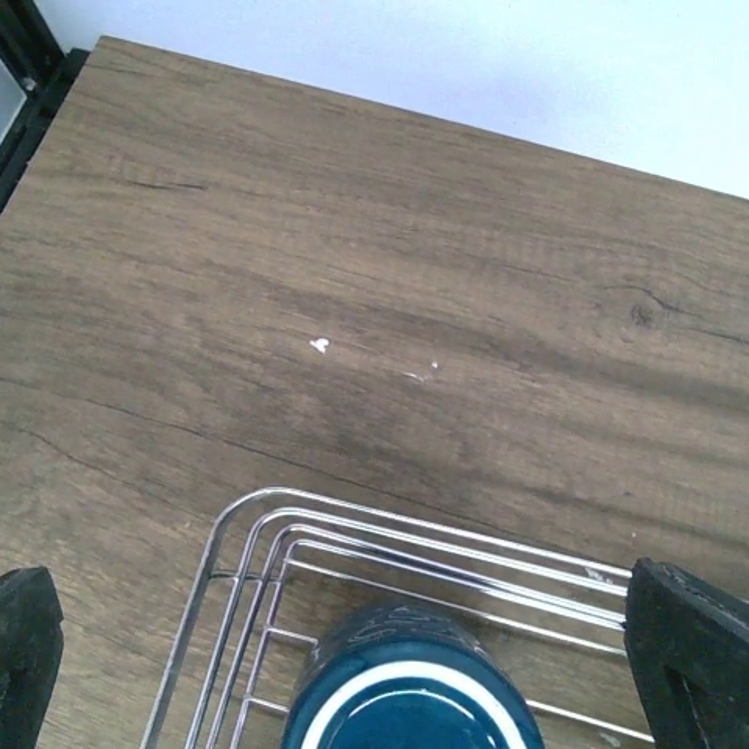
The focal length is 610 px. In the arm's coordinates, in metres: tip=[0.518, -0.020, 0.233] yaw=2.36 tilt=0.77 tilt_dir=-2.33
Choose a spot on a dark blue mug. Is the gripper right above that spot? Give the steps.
Dark blue mug: at (400, 678)
Spot straight below the gripper: (353, 594)
Error right in the image ~ 0.015 m
Error up in the image ~ -0.023 m
Image right, in the arm's axes = (cos(yaw), sin(yaw)) = (cos(2.36), sin(2.36)) = (-0.710, 0.704)
Image up, in the arm's axes = (-sin(yaw), cos(yaw)) = (-0.704, -0.710)
Move = error right * image right + error up * image up = 0.015 * (-0.710, 0.704) + (-0.023) * (-0.704, -0.710) = (0.006, 0.027) m
Goal = tip + move = (0.518, -0.020) + (0.006, 0.027) = (0.524, 0.007) m
Length of the move = sqrt(0.006**2 + 0.027**2) = 0.028 m
Lined up (within 0.02 m)? 0.028 >= 0.02, so no
